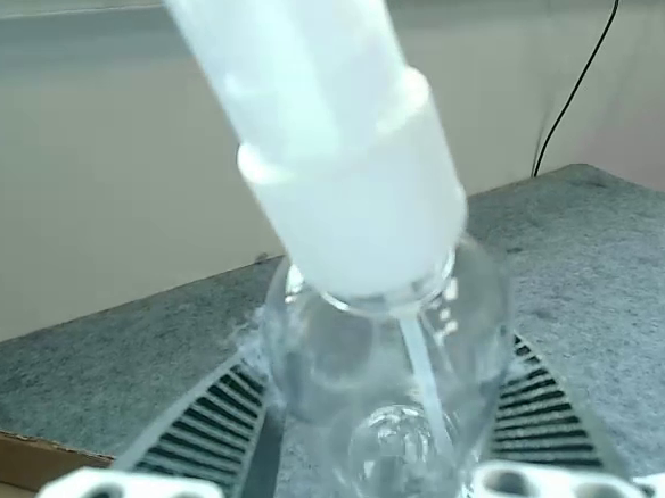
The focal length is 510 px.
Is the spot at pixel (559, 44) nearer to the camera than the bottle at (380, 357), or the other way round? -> Between the bottle at (380, 357) and the spot at pixel (559, 44), the one that comes first in depth is the bottle at (380, 357).
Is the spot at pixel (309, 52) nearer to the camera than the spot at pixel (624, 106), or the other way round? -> Between the spot at pixel (624, 106) and the spot at pixel (309, 52), the one that comes first in depth is the spot at pixel (309, 52).
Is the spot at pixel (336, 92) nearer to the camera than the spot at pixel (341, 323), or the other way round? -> Between the spot at pixel (341, 323) and the spot at pixel (336, 92), the one that comes first in depth is the spot at pixel (336, 92).
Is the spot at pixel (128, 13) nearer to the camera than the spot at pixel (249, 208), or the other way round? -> Between the spot at pixel (249, 208) and the spot at pixel (128, 13), the one that comes first in depth is the spot at pixel (128, 13).
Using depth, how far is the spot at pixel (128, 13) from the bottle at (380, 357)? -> The bottle at (380, 357) lies at a distance from the spot at pixel (128, 13) of about 374 millimetres.
